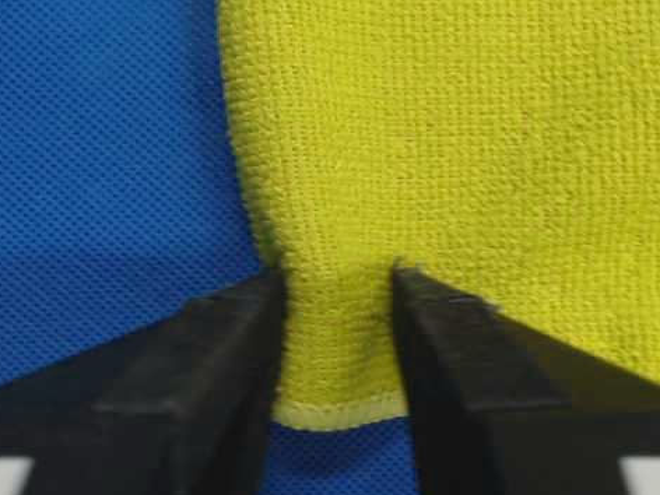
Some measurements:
Tell me the distance between the camera and the surface at 242,17. In millimetres, please.
roughly 151 millimetres
From this vantage point, how far off is the surface at 330,14? In millimetres, please.
roughly 155 millimetres
What's the distance to the surface at 38,474 from the camera position? In millimetres, please.
roughly 84 millimetres
Tell me how much more distant the surface at 200,280 is than the surface at 502,443. In millimetres, please.
roughly 79 millimetres
i need the depth for the surface at 431,53
In millimetres, please.
roughly 159 millimetres
Estimate the distance between the camera and the surface at 327,278. In millimetres, please.
roughly 153 millimetres
